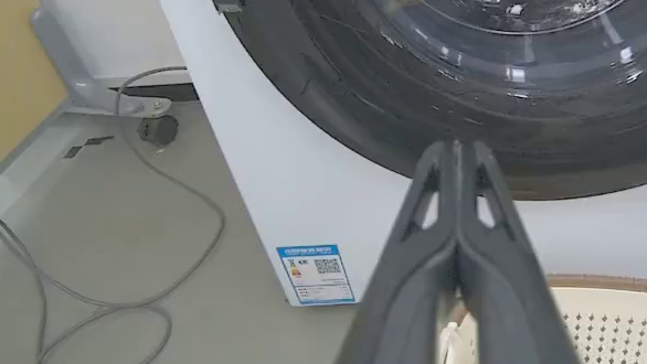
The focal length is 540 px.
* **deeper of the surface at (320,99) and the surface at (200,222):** The surface at (200,222).
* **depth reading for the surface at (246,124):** 51.8 centimetres.
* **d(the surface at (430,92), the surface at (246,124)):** 17.3 centimetres.
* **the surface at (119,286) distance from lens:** 86.6 centimetres.
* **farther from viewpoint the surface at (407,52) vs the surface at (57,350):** The surface at (57,350).
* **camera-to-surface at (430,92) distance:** 44.1 centimetres.
